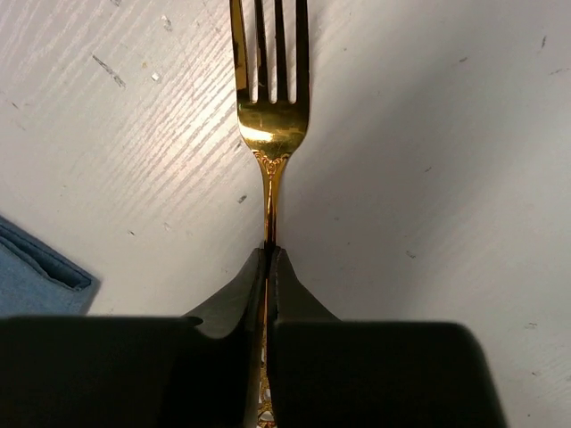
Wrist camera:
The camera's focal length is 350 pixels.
**Question:** Distance of the spot at column 289, row 30 from the lens?
**Answer:** Looks like 12.1 centimeters.

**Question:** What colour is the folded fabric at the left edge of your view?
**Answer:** Greyish blue

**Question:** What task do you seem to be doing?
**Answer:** I seem to be picking up or placing a fork on a table.

**Question:** I want the one farther from the camera, the spot at column 43, row 258 or the table at column 428, row 134.
**Answer:** The spot at column 43, row 258.

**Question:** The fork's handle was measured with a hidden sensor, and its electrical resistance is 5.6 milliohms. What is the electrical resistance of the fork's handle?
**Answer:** The electrical resistance of the fork's handle is 5.6 milliohms.

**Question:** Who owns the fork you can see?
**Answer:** I can't tell from the photo who owns the fork.

**Question:** Estimate the distance from the camera to the spot at column 36, row 277.
**Answer:** It's about 15.9 centimeters away.

**Question:** Please tell me the depth of the gold fork at column 273, row 124 as seen from the camera.
**Answer:** That's 12.9 centimeters.

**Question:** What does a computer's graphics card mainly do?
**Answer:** A graphics card mainly processes and renders images for display on a screen.

